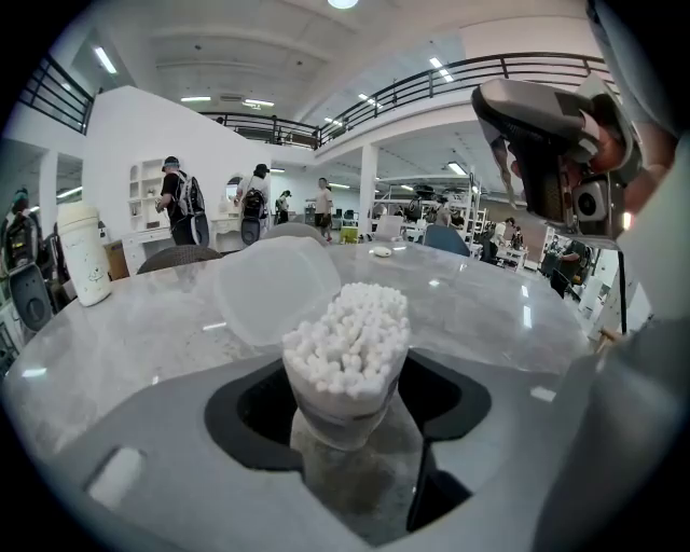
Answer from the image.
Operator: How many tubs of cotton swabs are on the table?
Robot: There is one tub of cotton swabs.
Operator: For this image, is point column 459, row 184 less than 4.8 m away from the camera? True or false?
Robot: true
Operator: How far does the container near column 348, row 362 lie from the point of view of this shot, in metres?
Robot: It's 0.08 m away.
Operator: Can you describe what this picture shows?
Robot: A wide-angle view from a gripper shows a tub of cotton swabs on a shiny grey table, with people wearing backpacks in a large white workspace behind it.
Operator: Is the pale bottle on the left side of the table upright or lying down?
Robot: It is upright.
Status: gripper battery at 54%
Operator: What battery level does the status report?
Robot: The gripper battery is at 54%.
